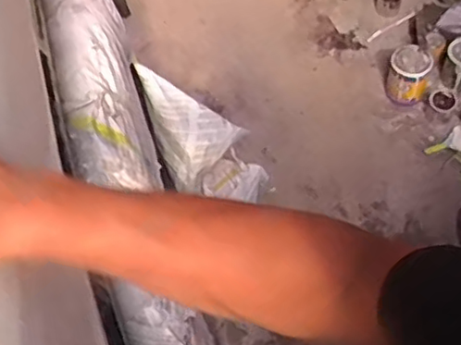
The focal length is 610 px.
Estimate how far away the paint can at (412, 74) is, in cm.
176.3
